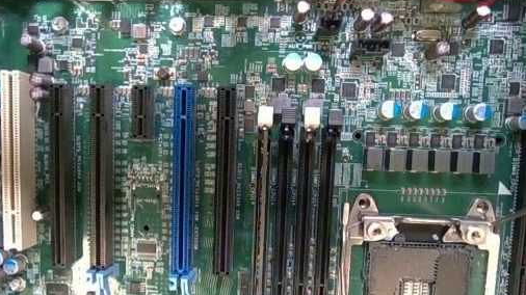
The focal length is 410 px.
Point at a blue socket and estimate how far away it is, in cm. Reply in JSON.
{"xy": [183, 189], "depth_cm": 19.6}
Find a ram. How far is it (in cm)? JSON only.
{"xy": [262, 198], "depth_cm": 19.8}
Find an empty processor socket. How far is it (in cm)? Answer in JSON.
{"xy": [422, 286], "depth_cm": 19.9}
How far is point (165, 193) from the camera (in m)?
0.203
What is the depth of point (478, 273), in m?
0.198
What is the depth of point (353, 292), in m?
0.202
